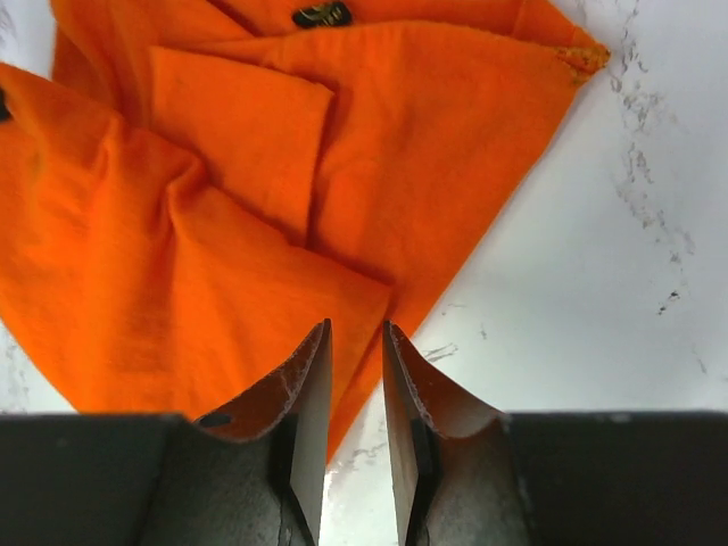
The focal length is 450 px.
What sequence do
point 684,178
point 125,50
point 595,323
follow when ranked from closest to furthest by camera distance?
point 684,178 < point 595,323 < point 125,50

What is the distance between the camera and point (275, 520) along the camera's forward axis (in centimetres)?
6.6

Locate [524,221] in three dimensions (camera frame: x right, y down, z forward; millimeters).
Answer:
(58, -19, 158)

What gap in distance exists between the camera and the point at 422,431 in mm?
70

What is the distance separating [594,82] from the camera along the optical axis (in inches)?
5.48

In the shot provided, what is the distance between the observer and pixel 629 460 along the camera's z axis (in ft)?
0.104

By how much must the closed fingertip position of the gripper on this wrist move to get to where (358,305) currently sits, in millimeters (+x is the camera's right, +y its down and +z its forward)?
(1, -9, 20)

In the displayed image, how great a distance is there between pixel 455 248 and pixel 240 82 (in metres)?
0.106

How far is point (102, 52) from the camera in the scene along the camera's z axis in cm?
20.1

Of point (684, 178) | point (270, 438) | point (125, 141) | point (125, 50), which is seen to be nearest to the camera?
point (270, 438)

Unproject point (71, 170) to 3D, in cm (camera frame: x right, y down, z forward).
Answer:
(-11.5, -4.1, 17.4)

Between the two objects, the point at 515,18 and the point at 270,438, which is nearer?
the point at 270,438

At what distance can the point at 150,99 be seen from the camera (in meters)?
0.195

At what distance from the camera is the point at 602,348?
0.516 feet

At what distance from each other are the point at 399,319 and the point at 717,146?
116 millimetres

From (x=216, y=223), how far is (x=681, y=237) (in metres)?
0.164

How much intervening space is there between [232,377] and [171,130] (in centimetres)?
10.9

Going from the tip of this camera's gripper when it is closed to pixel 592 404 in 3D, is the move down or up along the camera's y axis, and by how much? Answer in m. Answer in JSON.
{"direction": "down", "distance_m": 0.027}

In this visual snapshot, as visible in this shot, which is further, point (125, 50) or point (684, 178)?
point (125, 50)

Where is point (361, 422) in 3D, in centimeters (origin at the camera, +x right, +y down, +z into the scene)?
(0.0, 6.9, 20.8)

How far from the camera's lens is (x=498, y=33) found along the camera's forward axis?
0.143 m

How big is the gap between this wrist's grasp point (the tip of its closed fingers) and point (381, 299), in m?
0.026

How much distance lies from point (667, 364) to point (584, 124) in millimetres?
86

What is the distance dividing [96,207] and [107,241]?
0.049ft

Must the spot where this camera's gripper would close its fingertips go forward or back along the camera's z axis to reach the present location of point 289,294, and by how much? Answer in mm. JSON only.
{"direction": "forward", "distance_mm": 20}

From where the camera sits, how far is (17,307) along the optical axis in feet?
0.690
